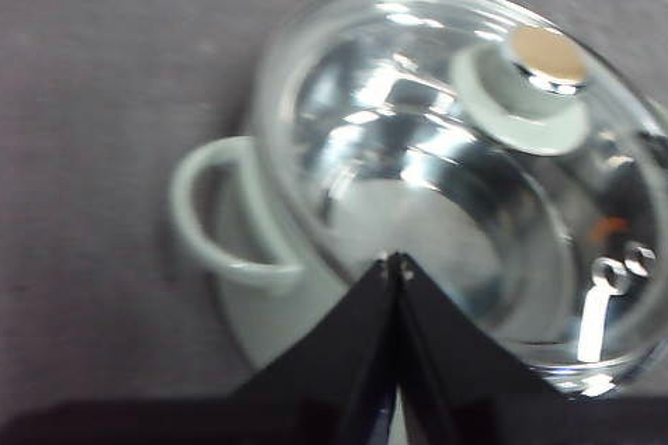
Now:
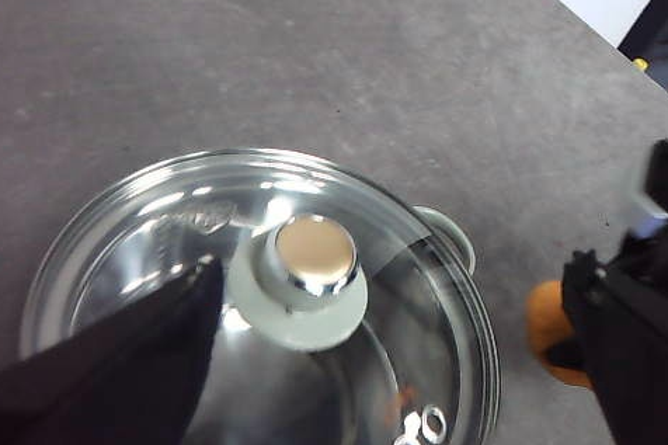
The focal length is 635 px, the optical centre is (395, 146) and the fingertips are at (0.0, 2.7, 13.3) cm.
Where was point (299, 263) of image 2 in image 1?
[530, 60]
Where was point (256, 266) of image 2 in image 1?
[481, 68]
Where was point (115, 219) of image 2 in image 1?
[351, 14]
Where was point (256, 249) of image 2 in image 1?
[483, 56]
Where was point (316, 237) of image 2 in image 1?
[549, 45]
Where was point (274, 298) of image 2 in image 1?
[495, 97]
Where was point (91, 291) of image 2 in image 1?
[311, 86]
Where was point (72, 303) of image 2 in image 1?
[305, 70]
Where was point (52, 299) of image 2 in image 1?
[290, 57]
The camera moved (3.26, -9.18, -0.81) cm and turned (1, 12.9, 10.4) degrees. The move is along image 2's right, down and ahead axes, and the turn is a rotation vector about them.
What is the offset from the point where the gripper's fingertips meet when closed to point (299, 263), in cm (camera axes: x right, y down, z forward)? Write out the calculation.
Match in image 1: (530, 60)
Lens distortion: small
Corrected for the turn = (530, 60) rotated by (-1, -12.9, -10.4) degrees = (369, 63)
Shift in y = 63 - 263 = -200 px
Pixels from centre = 63 - 146 = -83 px
Depth = (focal length * move down - pixels from centre * move ahead) / shift = (635 * (-9.18) - (-83) * (-0.81)) / (-200) = (-5829.3 - 67.23) / (-200) = -5896.53 / (-200) = 29.5 cm
Right of the camera = (x - centre x) * depth / focal length = (299 - 395) * 29.5 / 635 = -4.5 cm
Down from the camera = (y - centre y) * depth / focal length = (263 - 146) * 29.5 / 635 = 5.4 cm
Offset = (right, down, depth) - fingertips = (-4.5, 5.4, 29.5) - (0.0, 2.7, 13.3) = (-4.5, 2.7, 16.2) cm
Between the fingers? no
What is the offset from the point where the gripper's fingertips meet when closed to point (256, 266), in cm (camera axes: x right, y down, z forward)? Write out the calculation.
Match in image 1: (481, 68)
Lens distortion: small
Corrected for the turn = (481, 68) rotated by (-1, -12.9, -10.4) degrees = (324, 78)
Shift in y = 78 - 266 = -188 px
Pixels from centre = 78 - 146 = -68 px
Depth = (focal length * move down - pixels from centre * move ahead) / shift = (635 * (-9.18) - (-68) * (-0.81)) / (-188) = (-5829.3 - 55.08) / (-188) = -5884.38 / (-188) = 31.3 cm
Right of the camera = (x - centre x) * depth / focal length = (256 - 395) * 31.3 / 635 = -6.9 cm
Down from the camera = (y - centre y) * depth / focal length = (266 - 146) * 31.3 / 635 = 5.9 cm
Offset = (right, down, depth) - fingertips = (-6.9, 5.9, 31.3) - (0.0, 2.7, 13.3) = (-6.9, 3.2, 18.0) cm
Between the fingers? no
